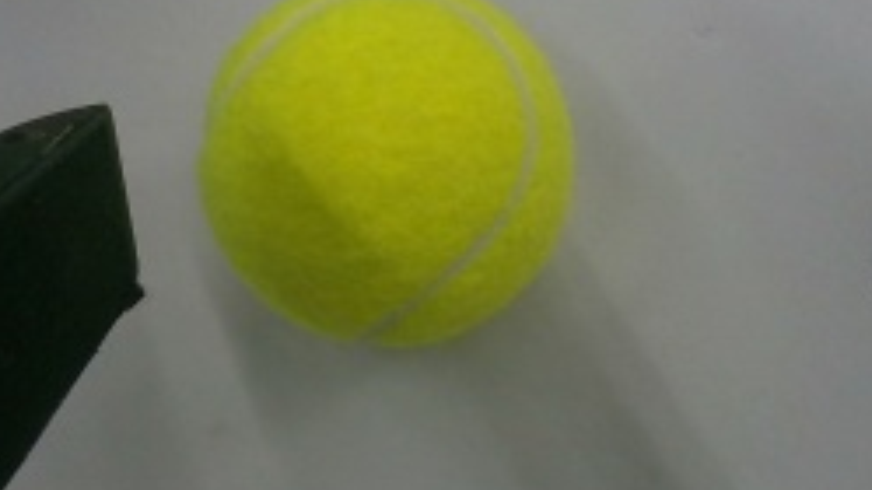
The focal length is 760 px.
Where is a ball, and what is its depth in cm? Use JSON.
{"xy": [390, 155], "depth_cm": 10.9}
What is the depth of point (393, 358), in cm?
15.6
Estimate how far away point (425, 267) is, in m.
0.114
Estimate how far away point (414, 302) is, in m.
0.118
